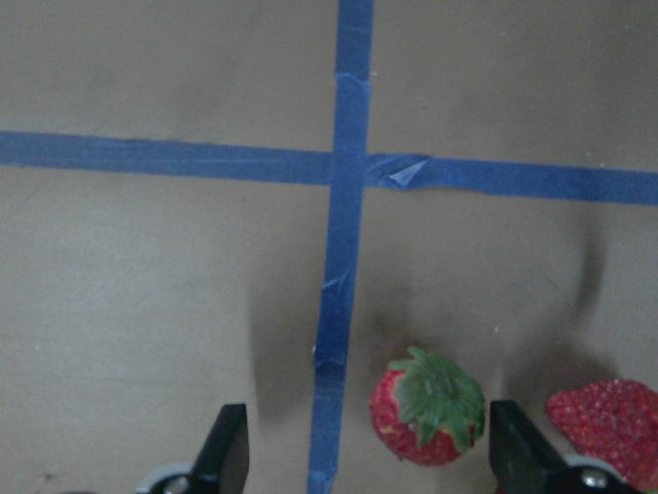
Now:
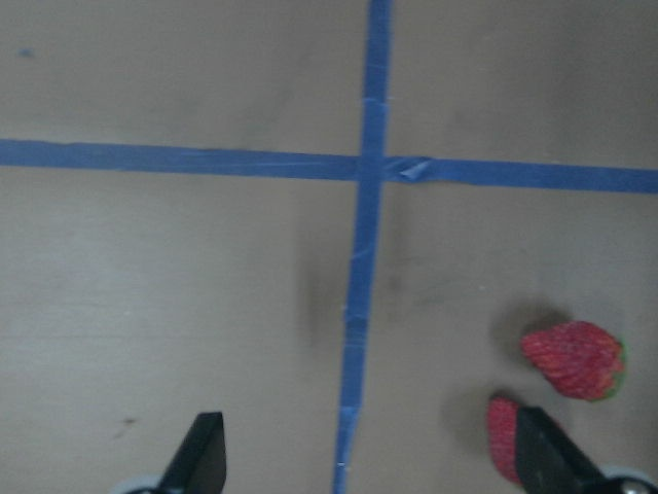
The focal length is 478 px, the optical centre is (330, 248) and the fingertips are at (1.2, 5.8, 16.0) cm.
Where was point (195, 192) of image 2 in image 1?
[116, 197]
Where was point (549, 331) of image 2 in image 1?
[585, 393]
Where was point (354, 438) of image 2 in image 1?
out of view
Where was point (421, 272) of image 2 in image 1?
[415, 307]
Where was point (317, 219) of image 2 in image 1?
[276, 235]
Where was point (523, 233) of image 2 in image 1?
[554, 259]
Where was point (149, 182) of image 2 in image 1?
[54, 182]
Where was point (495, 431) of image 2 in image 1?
out of view
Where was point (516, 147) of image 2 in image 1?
[547, 144]
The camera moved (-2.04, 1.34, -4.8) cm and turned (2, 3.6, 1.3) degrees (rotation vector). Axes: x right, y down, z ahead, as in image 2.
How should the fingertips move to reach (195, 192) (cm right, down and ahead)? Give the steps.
Same point in image 1: (116, 197)
Lens distortion: small
Corrected for the turn = (116, 197) rotated by (-2, -3.6, -1.3) degrees = (79, 218)
Disparity in x = 79 - 195 = -116 px
Pixels from centre = 79 - 330 = -251 px
Depth = (focal length · move right - pixels from centre · move ahead) / disparity = (478 · (-2.04) - (-251) · (-4.8)) / (-116) = (-975.12 - 1204.8) / (-116) = -2179.92 / (-116) = 18.8 cm
Right of the camera = (x - centre x) · depth / focal length = (195 - 330) · 18.8 / 478 = -5.3 cm
Down from the camera = (y - centre y) · depth / focal length = (192 - 248) · 18.8 / 478 = -2.2 cm
Offset = (right, down, depth) - fingertips = (-5.3, -2.2, 18.8) - (1.2, 5.8, 16.0) = (-6.5, -8.0, 2.8) cm
Between the fingers? no
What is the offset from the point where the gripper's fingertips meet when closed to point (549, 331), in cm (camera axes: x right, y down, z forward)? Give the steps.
Same point in image 1: (585, 393)
Lens distortion: small
Corrected for the turn = (585, 393) rotated by (-2, -3.6, -1.3) degrees = (553, 401)
Disparity in y = 401 - 331 = 70 px
Pixels from centre = 401 - 248 = 153 px
Depth = (focal length · move down - pixels from centre · move ahead) / disparity = (478 · 1.34 - 153 · (-4.8)) / 70 = (640.52 - (-734.4)) / 70 = 1374.92 / 70 = 19.6 cm
Right of the camera = (x - centre x) · depth / focal length = (549 - 330) · 19.6 / 478 = 9.0 cm
Down from the camera = (y - centre y) · depth / focal length = (331 - 248) · 19.6 / 478 = 3.4 cm
Offset = (right, down, depth) - fingertips = (9.0, 3.4, 19.6) - (1.2, 5.8, 16.0) = (7.8, -2.4, 3.6) cm
Between the fingers? no
